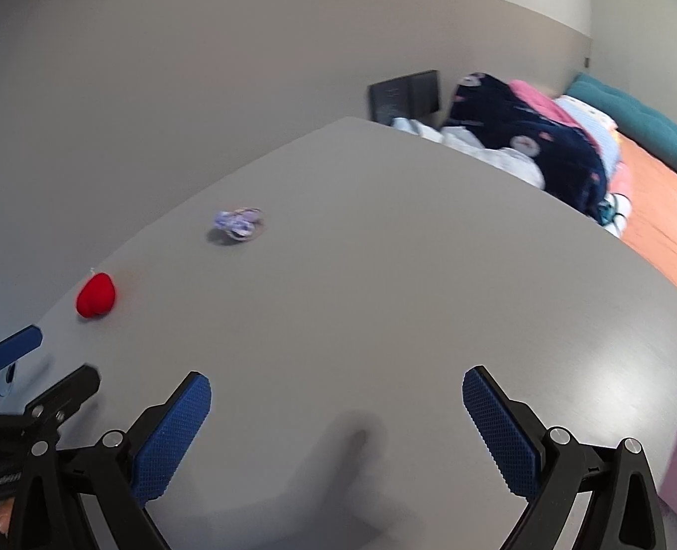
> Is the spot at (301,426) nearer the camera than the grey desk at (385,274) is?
Yes
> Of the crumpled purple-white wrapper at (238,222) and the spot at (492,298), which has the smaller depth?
The spot at (492,298)
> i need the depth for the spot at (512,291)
182 mm
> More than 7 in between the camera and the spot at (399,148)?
Yes
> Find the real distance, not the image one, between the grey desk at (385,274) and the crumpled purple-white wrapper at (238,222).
133 mm
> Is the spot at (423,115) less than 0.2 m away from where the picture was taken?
No
